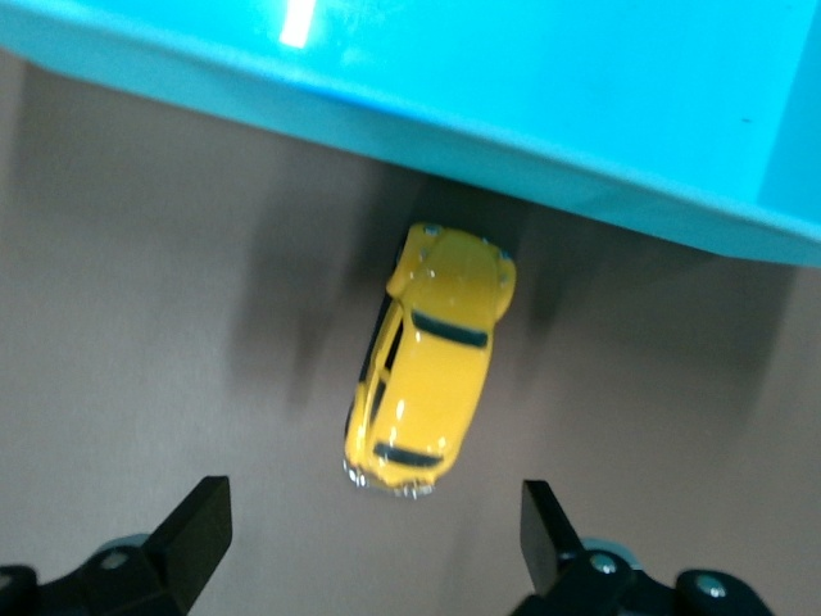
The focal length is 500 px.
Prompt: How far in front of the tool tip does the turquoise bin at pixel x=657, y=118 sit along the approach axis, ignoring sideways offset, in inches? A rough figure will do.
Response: 3 inches

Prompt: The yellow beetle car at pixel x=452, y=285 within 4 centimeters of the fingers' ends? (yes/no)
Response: no

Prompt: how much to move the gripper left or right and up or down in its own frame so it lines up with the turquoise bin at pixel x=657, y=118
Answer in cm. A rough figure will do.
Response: right: 12 centimeters, up: 14 centimeters

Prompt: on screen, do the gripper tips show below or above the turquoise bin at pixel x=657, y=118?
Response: below

